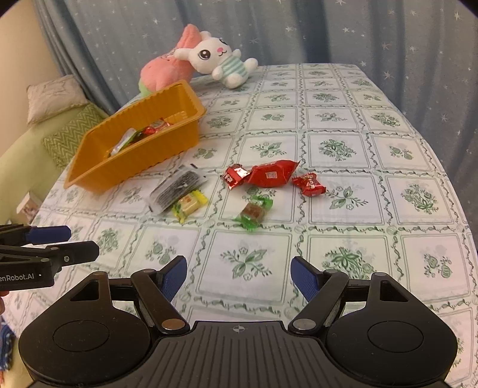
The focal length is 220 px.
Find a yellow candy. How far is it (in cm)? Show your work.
Position in the image: (189, 205)
Endpoints: (175, 216), (203, 194)
Apparent size = √((203 − 175)² + (216 − 194)²) = 36 px
Real size ≈ 4.5 cm
Depth = focal length × real size / apparent size = 220 × 4.5 / 36 = 27.5 cm
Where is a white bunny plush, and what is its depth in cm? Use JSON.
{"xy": [221, 60], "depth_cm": 45.4}
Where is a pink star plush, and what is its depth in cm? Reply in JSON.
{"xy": [167, 69], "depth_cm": 44.4}
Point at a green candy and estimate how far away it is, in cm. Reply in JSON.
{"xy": [254, 213], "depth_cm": 23.3}
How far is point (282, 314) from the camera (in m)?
0.173
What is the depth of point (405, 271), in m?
0.161
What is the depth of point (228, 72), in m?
0.466
